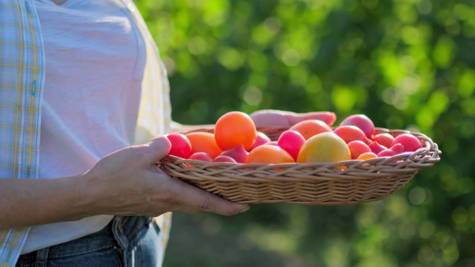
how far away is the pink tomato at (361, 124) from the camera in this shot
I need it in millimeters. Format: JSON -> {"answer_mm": 1259}
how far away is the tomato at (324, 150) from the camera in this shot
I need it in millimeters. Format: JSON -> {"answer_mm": 1055}
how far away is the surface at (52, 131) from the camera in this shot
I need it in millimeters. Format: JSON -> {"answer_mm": 1034}
